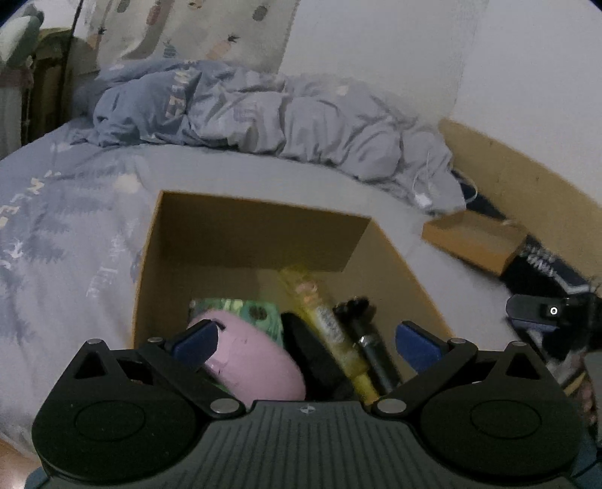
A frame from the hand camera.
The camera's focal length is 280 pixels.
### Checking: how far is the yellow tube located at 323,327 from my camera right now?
~12.1 in

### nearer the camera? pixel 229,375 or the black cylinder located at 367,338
Pixel 229,375

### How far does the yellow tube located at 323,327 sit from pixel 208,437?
~10.4 in

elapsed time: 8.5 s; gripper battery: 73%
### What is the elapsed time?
The elapsed time is 8.5 s.

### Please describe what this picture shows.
A gripper with dark jaws and blue pads is in front of an open cardboard box of assorted items, which sits by a bed with rumpled grey bedding.

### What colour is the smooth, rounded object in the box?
Pink.

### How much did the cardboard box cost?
Can't tell from the photo.

